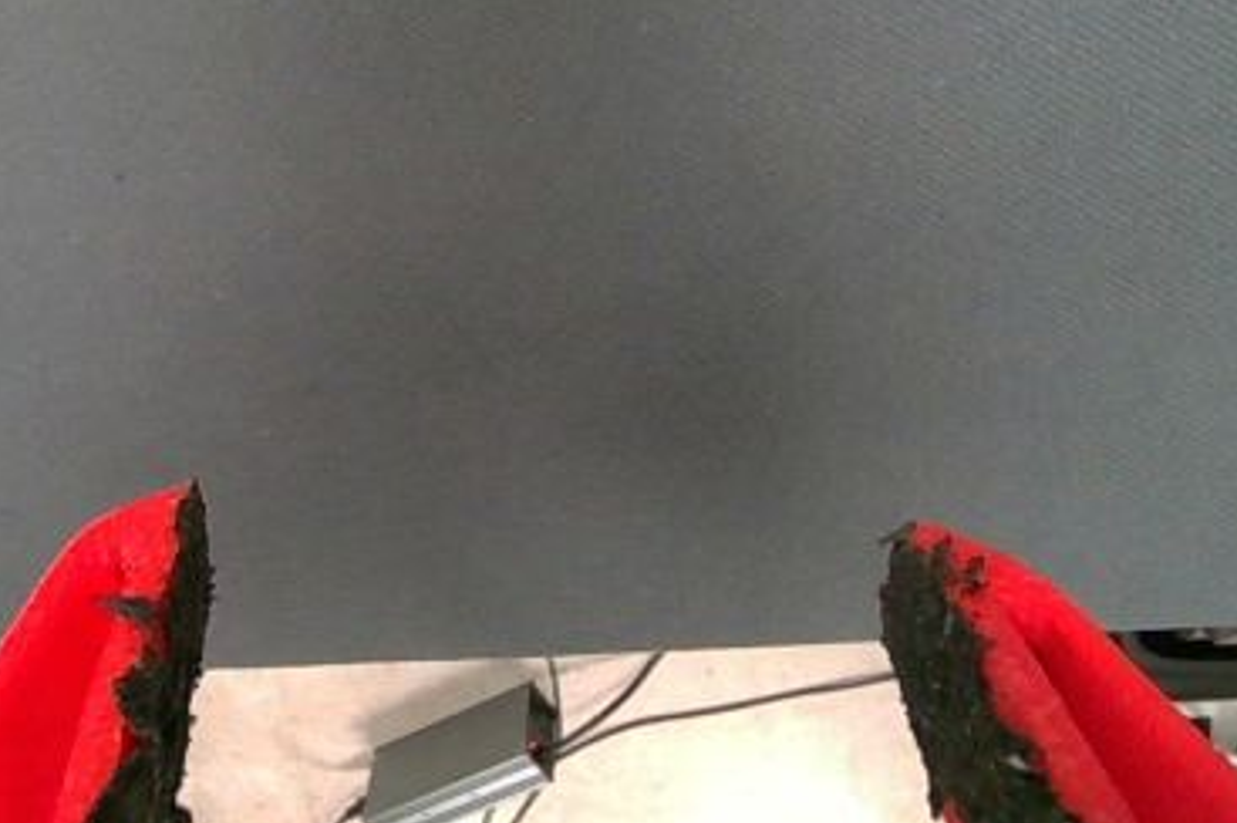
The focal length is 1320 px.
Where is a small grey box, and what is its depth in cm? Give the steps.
Pixel: (490, 753)
Opposite edges: (366, 807), (558, 723)
Span in the image = √((558 − 366)² + (807 − 723)²) = 210 px
Real span ≈ 23.9 cm
Distance = focal length × real span / span in the image = 1320 × 23.9 / 210 = 150.2 cm
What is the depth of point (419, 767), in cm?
148.6
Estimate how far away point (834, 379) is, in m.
0.20
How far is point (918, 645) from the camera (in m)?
0.09
